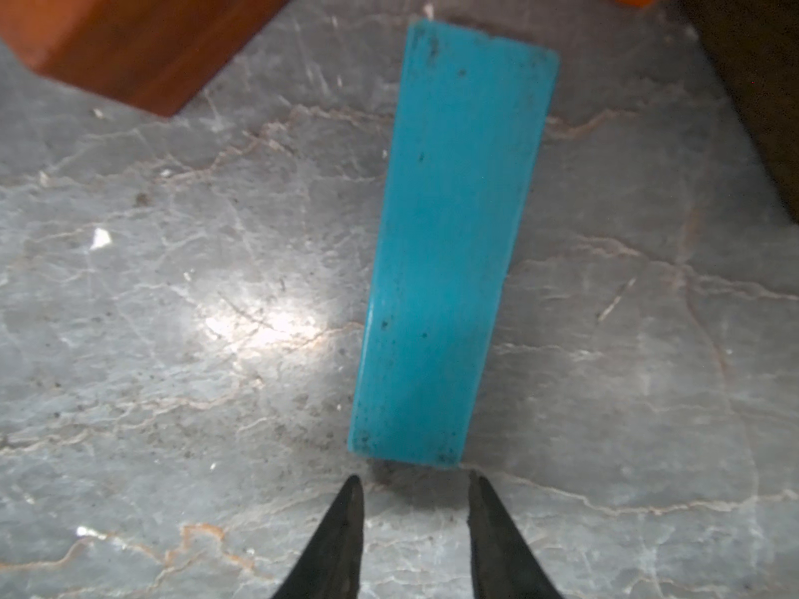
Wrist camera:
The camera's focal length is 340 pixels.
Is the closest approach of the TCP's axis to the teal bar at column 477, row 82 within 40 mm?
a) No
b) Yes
a

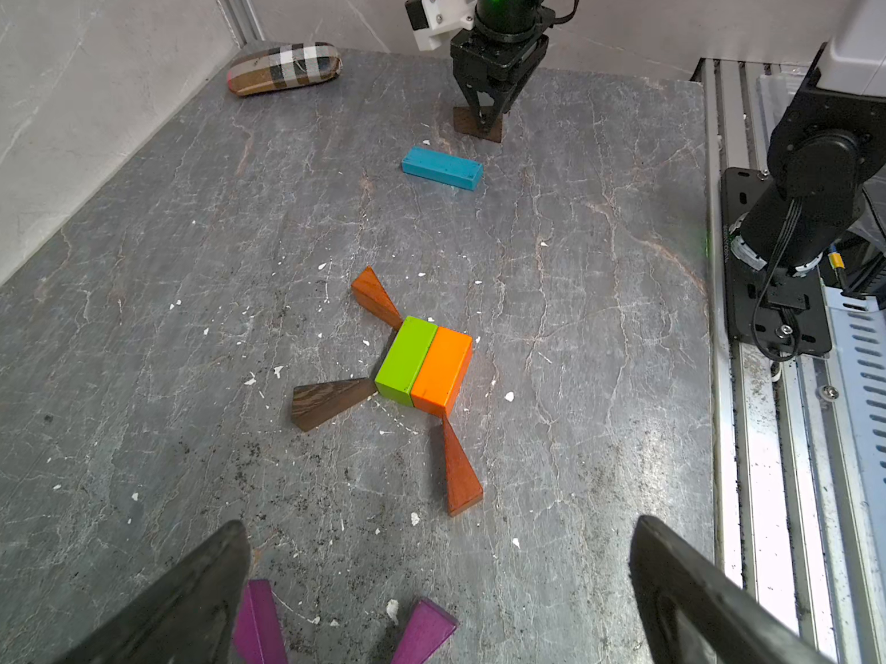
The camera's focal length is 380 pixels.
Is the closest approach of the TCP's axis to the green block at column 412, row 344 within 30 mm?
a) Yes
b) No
b

